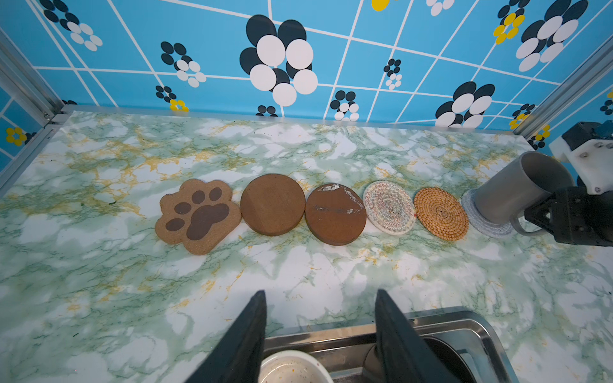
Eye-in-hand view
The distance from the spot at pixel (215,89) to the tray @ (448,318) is 579 millimetres.
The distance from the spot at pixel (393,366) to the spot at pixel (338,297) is 255 millimetres.
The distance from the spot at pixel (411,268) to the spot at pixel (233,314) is 272 millimetres.
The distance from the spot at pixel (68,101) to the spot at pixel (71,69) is 84 millimetres.
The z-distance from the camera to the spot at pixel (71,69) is 410 millimetres.
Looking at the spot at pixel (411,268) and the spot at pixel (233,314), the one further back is the spot at pixel (411,268).
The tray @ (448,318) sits 305 millimetres from the camera.
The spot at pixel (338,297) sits 308 millimetres from the camera.
